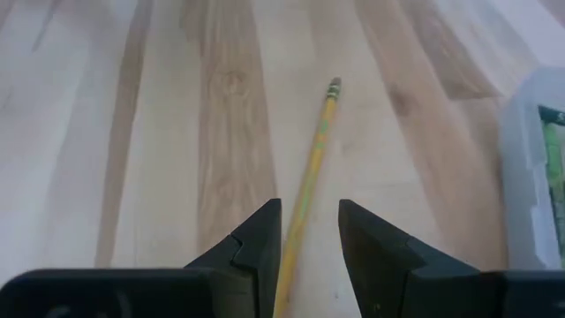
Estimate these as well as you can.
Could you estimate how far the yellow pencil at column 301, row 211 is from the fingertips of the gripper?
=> 5.5 centimetres
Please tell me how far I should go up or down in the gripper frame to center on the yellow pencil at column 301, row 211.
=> 2.9 centimetres down
